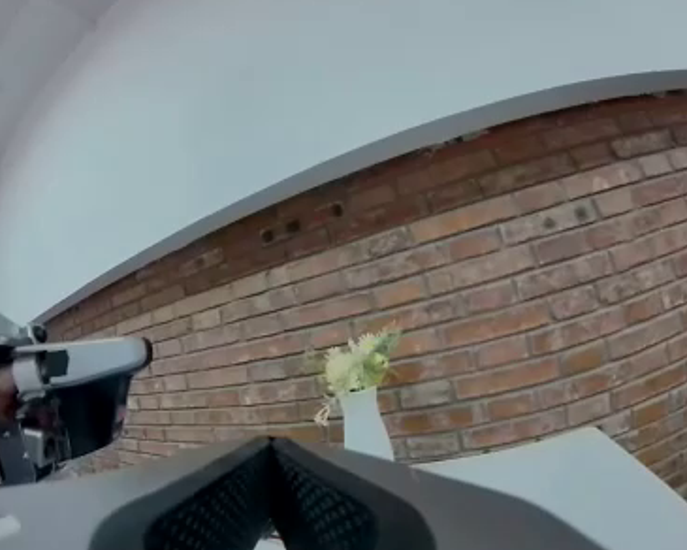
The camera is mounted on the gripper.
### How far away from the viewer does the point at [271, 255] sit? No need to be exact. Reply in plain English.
From where the picture was taken, the point at [271, 255] is about 73 cm away.

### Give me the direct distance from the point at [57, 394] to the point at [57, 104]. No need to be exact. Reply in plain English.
A straight line from the point at [57, 394] to the point at [57, 104] would be 195 cm long.

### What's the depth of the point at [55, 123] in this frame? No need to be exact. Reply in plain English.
The distance between the lens and the point at [55, 123] is 96 cm.

